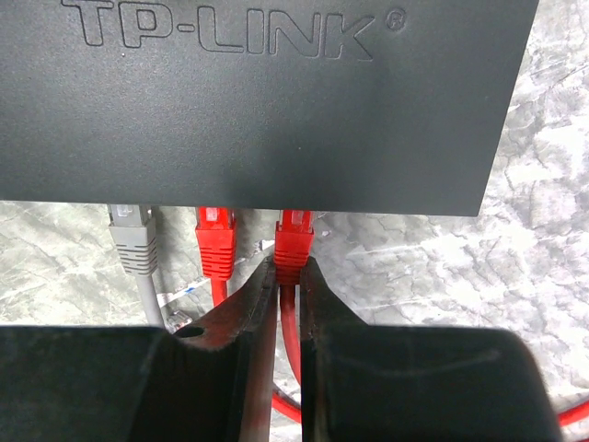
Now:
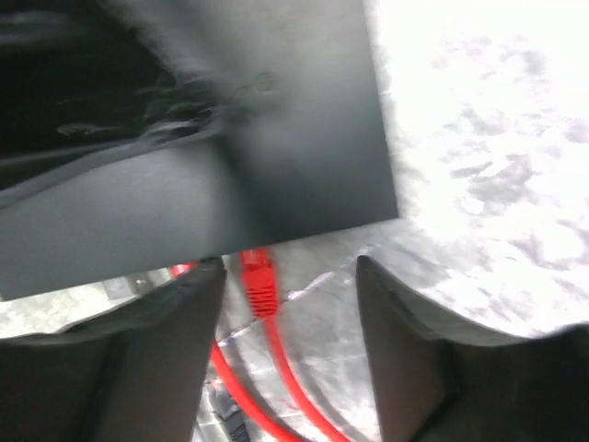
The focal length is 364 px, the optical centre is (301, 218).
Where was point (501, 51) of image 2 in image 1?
out of view
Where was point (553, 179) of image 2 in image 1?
[564, 132]
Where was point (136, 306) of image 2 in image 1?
on the gripper
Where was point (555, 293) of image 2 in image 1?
[541, 257]
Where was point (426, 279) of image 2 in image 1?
[410, 235]
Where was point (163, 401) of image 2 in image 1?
on the gripper
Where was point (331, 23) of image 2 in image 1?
out of view
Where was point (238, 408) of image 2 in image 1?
hidden
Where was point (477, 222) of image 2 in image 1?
hidden
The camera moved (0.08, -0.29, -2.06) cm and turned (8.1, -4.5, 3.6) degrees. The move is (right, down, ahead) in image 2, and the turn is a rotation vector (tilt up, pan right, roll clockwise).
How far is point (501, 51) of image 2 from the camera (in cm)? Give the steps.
In image 1: out of view, so can't triangulate
Depth: about 13.2 cm
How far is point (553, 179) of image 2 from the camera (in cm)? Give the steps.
In image 1: (564, 132)
Lens distortion: small
With the camera's turn undone = (564, 132) rotated by (-8.1, 4.5, -3.6) degrees = (597, 164)
Parallax in x = 597 - 553 = 44 px
Pixels from centre = 597 - 301 = 296 px
Depth = (focal length * move right - pixels from centre * move ahead) / parallax = (364 * 0.08 - 296 * (-2.06)) / 44 = (29.12 - (-609.76)) / 44 = 638.88 / 44 = 14.5 cm
